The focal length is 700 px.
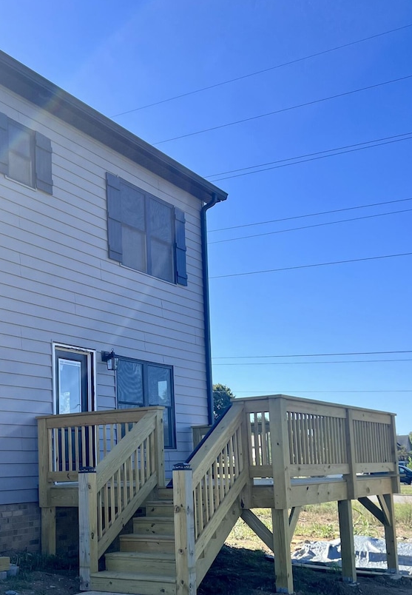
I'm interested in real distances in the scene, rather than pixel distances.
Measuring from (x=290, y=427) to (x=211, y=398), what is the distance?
5.06 m

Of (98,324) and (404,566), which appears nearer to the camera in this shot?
(98,324)

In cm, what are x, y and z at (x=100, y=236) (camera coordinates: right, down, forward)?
(-152, -88, 1016)

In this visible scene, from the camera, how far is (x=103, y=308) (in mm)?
9948

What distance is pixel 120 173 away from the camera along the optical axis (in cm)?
1080

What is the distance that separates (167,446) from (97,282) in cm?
286

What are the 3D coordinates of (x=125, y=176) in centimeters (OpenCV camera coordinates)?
(-125, -188, 1093)

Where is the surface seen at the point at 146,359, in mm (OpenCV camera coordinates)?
(-908, 947, 10737)

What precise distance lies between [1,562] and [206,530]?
2.00 m

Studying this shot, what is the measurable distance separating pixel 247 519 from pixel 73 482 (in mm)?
2341

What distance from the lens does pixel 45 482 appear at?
8078 millimetres

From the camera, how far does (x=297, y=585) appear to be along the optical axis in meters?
8.11

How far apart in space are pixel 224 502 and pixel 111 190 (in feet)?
17.8

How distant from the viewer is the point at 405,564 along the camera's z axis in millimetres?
12276

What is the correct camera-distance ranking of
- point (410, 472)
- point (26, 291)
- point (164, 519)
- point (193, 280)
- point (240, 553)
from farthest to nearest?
1. point (410, 472)
2. point (193, 280)
3. point (240, 553)
4. point (26, 291)
5. point (164, 519)

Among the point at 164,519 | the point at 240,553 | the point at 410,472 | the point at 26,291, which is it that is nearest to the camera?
the point at 164,519

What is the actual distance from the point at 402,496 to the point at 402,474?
8583mm

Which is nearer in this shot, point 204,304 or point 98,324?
point 98,324

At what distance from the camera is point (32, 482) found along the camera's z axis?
8232 mm

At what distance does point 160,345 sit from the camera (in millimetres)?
11125

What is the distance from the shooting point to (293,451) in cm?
727

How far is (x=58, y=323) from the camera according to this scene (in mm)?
9043

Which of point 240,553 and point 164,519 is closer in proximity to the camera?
point 164,519
